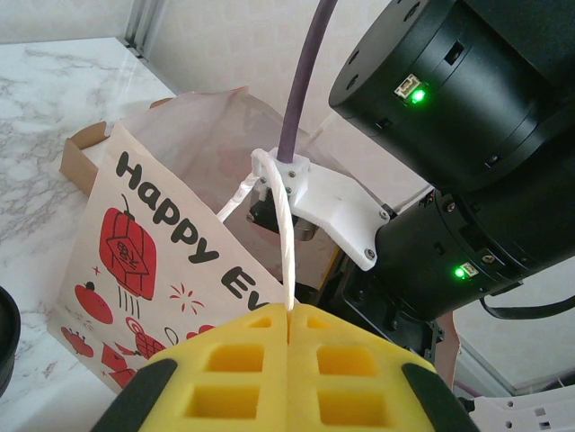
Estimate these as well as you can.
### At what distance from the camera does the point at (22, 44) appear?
0.504 m

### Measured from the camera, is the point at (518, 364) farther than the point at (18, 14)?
yes

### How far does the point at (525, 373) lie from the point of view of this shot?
0.655 m

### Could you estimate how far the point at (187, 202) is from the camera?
0.162 m

